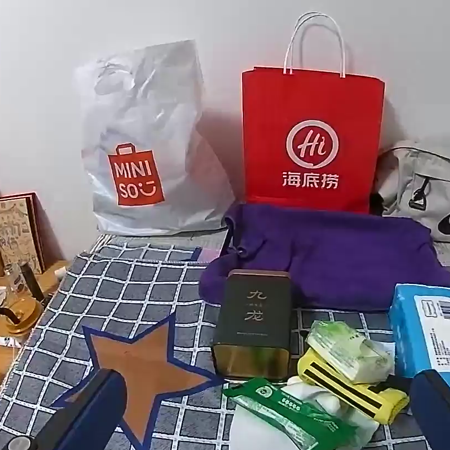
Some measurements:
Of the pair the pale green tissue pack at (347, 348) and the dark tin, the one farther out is the dark tin.
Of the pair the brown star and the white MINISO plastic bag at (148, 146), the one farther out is the white MINISO plastic bag.
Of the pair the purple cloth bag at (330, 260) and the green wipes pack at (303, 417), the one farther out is the purple cloth bag.
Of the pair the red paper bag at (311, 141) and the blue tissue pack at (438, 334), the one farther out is the red paper bag.
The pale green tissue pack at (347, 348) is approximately 4.0 centimetres in width.
